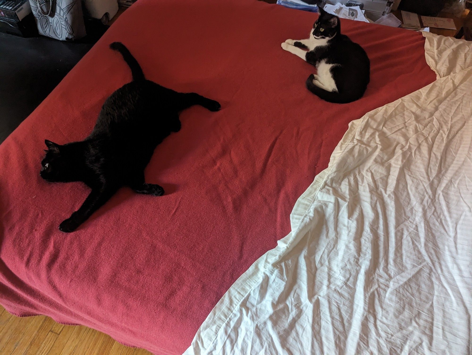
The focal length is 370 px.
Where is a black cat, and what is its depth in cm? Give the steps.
Location: (119, 141)
Edge pixels: (60, 229), (169, 89)
Size in the image = sqrt((169 - 60)**2 + (229 - 89)**2) = 177 px
True size ~ 47.0 cm
Depth = focal length * true size / size in the image = 370 * 47.0 / 177 = 98.2 cm
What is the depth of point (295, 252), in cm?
81.2
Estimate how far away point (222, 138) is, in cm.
106.1
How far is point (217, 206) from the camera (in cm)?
93.2
